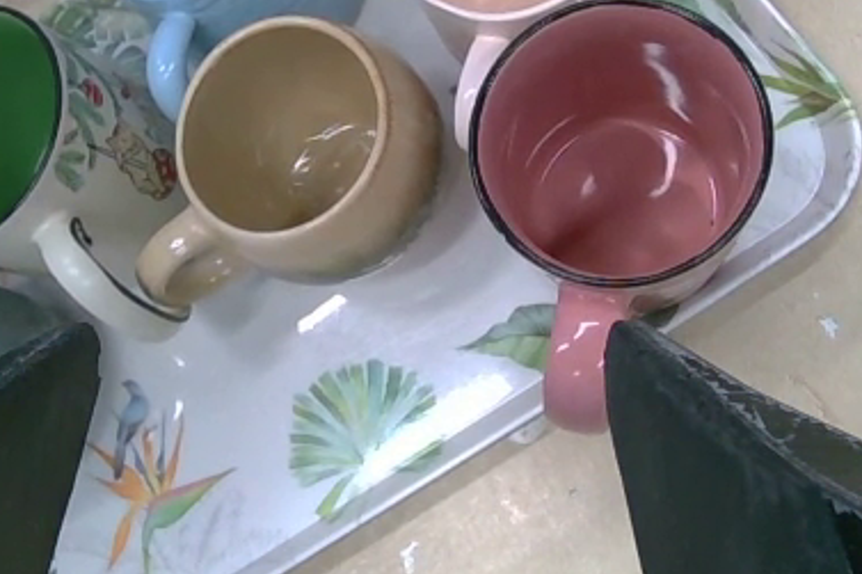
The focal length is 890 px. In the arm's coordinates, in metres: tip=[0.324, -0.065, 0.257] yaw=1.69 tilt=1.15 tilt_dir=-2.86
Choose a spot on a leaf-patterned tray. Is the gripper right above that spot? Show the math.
Leaf-patterned tray: at (298, 408)
Where the gripper would land: (561, 411)
Gap right in the image ≈ -0.114 m
Gap up in the image ≈ 0.003 m
Image right, in the arm's axes = (cos(yaw), sin(yaw)) = (cos(1.69), sin(1.69)) = (-0.119, 0.993)
Image up, in the arm's axes = (-sin(yaw), cos(yaw)) = (-0.993, -0.119)
Move = gap right × image right + gap up × image up = -0.114 × (-0.119, 0.993) + 0.003 × (-0.993, -0.119) = (0.011, -0.114) m
Target = tip + move = (0.324, -0.065) + (0.011, -0.114) = (0.335, -0.179) m
Length of the move = √(0.011² + (-0.114)²) = 0.115 m
Lined up (within 0.02 m)? 0.115 ≥ 0.02, so no
